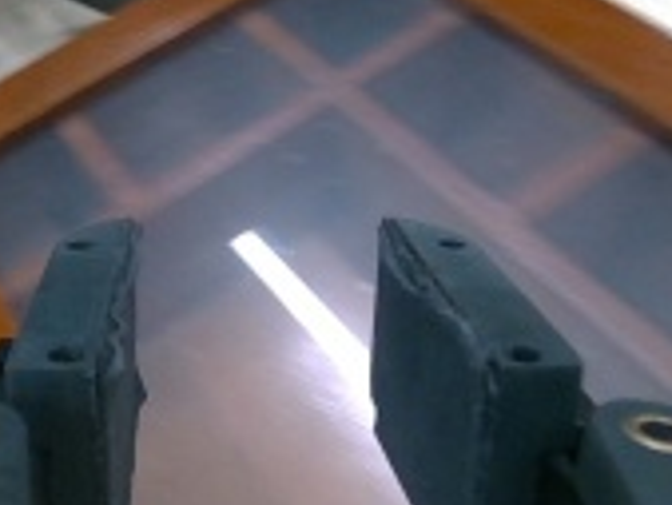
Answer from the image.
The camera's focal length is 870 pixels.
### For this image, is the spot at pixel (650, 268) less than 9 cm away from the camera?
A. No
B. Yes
A

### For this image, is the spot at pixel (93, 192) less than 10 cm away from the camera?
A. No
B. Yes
A

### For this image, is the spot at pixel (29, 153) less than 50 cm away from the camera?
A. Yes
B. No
A

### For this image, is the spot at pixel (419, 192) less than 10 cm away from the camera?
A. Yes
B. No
B

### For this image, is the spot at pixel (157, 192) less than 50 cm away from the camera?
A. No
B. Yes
B

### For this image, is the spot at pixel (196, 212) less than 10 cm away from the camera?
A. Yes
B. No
B

